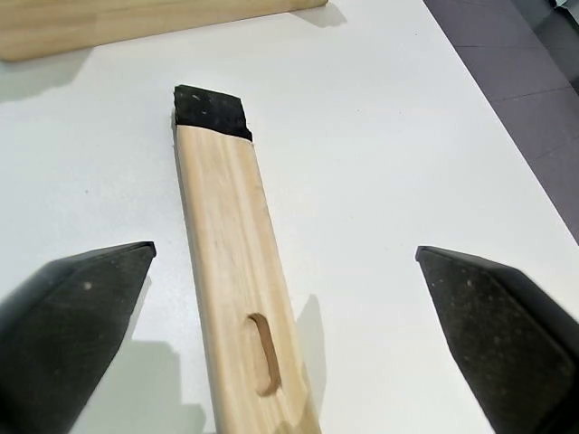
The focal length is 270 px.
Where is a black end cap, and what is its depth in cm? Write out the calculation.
Position in the image: (210, 109)
Edges: (174, 103), (245, 119)
Size in pixels = √((245 − 174)² + (119 − 103)²) = 73 px
Physical size ≈ 3.7 cm
Distance = focal length × physical size ÷ size in pixels = 270 × 3.7 ÷ 73 = 13.7 cm
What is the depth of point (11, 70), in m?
0.124
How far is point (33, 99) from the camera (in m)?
0.124
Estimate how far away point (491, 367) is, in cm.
6.5
